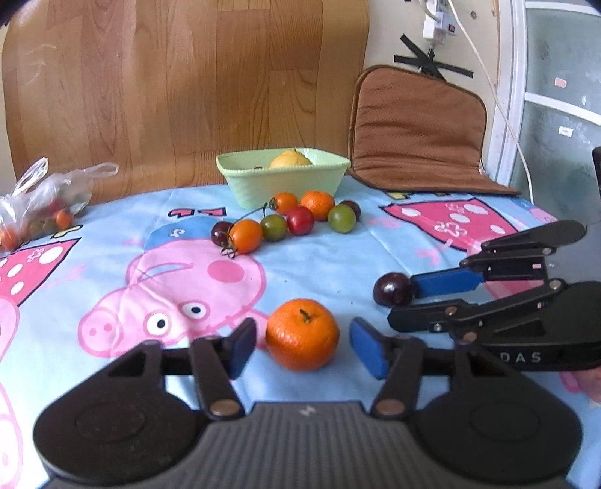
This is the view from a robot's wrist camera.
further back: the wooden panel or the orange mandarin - the wooden panel
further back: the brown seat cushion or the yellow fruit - the brown seat cushion
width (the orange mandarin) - 3.9 cm
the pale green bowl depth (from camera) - 33.1 cm
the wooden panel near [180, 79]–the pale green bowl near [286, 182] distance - 28.7 cm
